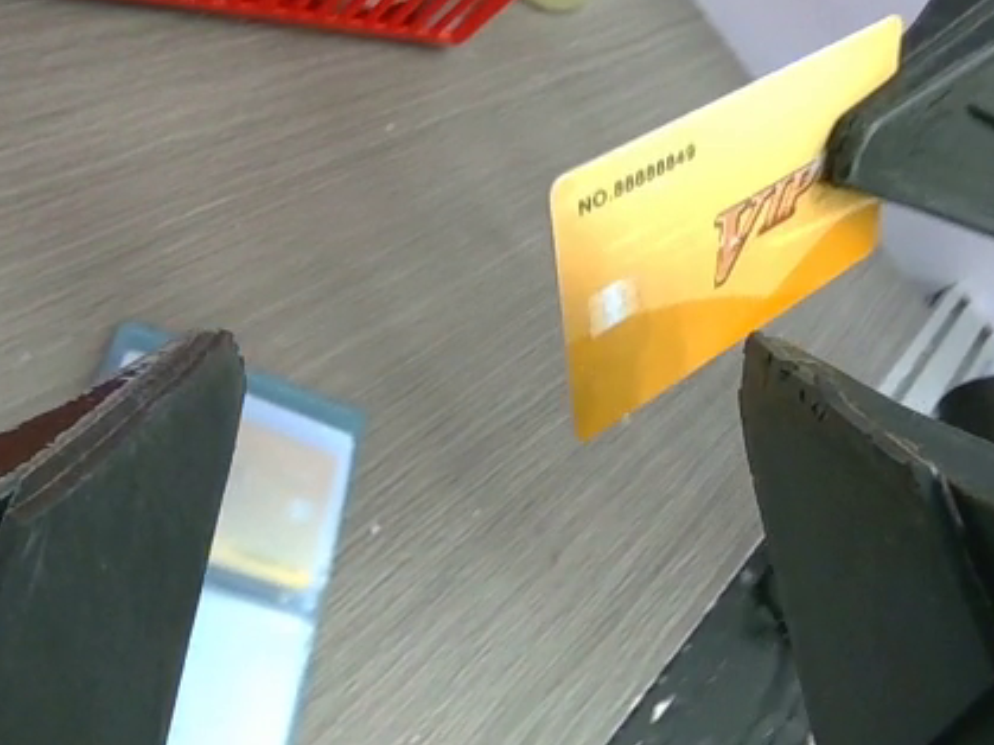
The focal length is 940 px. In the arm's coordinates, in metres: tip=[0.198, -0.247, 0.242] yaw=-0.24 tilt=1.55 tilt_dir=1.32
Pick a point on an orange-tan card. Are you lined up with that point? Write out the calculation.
Orange-tan card: pixel (701, 228)
Going straight down, the gripper lands at: (122, 671)
Offset right in the picture: about 0.028 m
Offset up in the picture: about 0.023 m
Picture right, in the arm's axes = (cos(yaw), sin(yaw)) = (cos(-0.24), sin(-0.24)) = (0.971, -0.238)
Picture up, in the arm's axes = (-sin(yaw), cos(yaw)) = (0.238, 0.971)
Move = offset right * picture right + offset up * picture up = 0.028 * (0.971, -0.238) + 0.023 * (0.238, 0.971) = (0.033, 0.016) m
Target = tip + move = (0.198, -0.247) + (0.033, 0.016) = (0.231, -0.231) m
Length of the move = sqrt(0.033^2 + 0.016^2) = 0.037 m
Lined up (within 0.02 m)? 0.037 >= 0.02, so no
